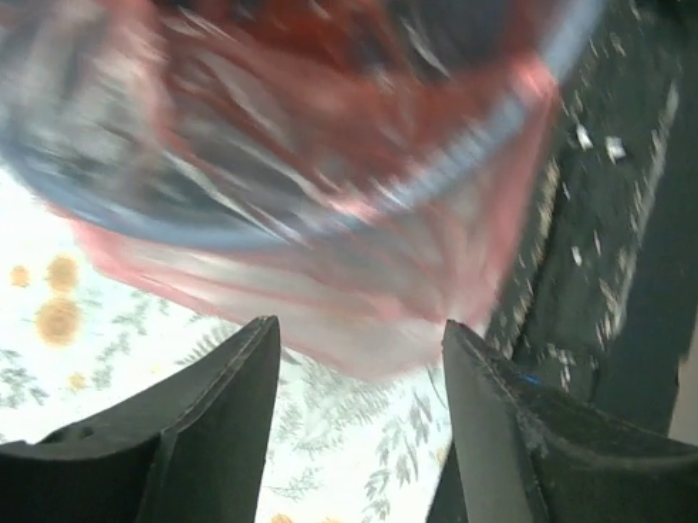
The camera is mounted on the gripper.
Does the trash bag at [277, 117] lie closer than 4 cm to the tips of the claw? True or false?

False.

